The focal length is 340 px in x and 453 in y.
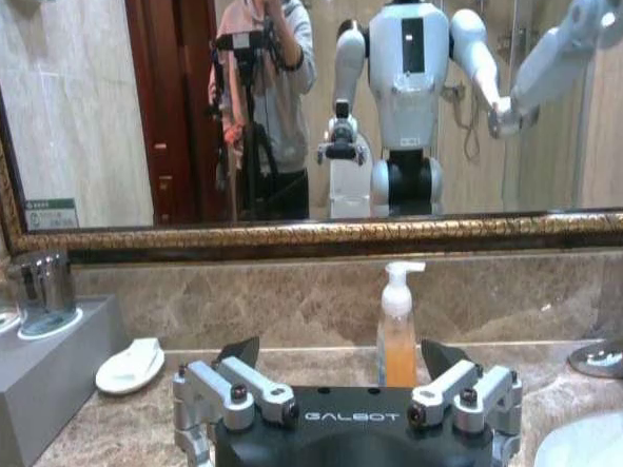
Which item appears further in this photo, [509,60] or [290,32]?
[509,60]

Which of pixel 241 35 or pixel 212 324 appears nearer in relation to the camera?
pixel 212 324

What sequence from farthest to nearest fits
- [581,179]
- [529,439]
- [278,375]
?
[581,179], [278,375], [529,439]

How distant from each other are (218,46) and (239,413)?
1.245m

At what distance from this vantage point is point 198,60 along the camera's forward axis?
1499mm

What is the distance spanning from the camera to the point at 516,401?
13.0 cm

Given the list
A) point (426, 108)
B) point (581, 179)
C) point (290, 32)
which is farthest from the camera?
point (581, 179)

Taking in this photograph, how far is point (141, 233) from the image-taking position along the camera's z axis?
0.491 meters

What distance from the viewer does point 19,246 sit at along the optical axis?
50.4 centimetres

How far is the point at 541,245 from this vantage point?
454 millimetres

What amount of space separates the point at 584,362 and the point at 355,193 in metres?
1.511

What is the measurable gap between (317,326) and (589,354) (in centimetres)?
35.6

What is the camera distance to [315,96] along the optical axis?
225.2 cm

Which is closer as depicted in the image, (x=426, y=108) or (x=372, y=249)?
(x=372, y=249)

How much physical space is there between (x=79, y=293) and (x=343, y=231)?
0.402m

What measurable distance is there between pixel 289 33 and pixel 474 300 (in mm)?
920

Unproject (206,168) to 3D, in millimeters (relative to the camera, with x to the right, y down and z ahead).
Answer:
(-483, -224, 1558)

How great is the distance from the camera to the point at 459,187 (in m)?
2.160

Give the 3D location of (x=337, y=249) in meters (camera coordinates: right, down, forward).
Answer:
(0.037, 0.017, 0.475)

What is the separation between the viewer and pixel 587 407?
0.377 meters

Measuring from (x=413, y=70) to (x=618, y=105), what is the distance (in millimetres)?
1289

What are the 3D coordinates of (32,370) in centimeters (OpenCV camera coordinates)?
(-30.6, 11.3, 37.6)

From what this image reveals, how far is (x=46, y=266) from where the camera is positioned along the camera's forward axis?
1.449 ft
